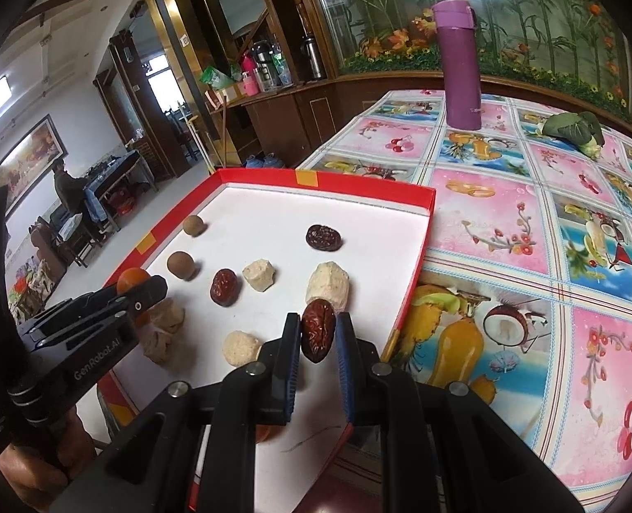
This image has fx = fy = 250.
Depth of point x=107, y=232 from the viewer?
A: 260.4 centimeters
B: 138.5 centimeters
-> A
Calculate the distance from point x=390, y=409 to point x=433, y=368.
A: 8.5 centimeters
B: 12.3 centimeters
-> A
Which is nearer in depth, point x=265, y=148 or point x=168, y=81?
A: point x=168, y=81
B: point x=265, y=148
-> B
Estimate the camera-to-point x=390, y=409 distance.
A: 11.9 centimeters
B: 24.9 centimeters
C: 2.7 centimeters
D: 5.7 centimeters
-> D
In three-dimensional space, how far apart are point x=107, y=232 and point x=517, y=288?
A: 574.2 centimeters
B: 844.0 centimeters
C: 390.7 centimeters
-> C
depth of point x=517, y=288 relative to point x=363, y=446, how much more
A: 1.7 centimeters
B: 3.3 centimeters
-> B
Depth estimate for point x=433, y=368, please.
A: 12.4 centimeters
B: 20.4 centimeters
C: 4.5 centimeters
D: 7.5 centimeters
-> A
